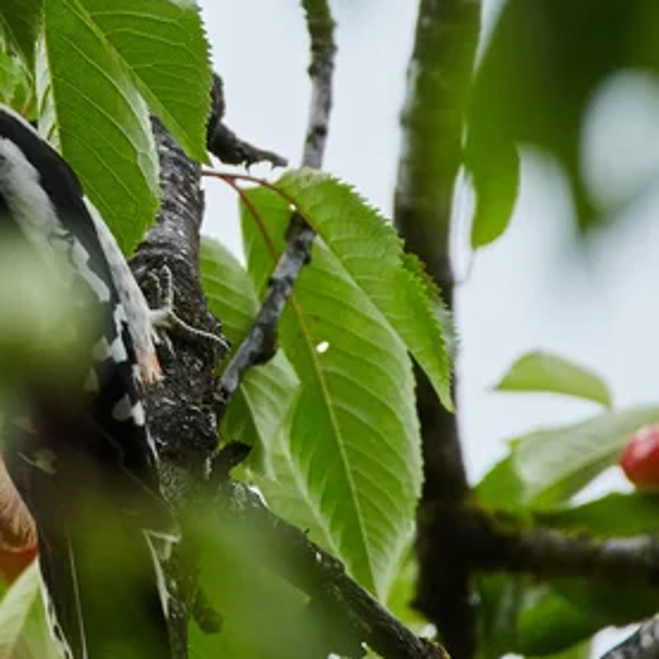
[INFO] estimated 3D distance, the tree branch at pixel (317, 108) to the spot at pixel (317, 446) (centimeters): 12.8
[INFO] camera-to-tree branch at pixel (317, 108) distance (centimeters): 79.5
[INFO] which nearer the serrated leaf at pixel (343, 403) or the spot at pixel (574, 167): spot at pixel (574, 167)
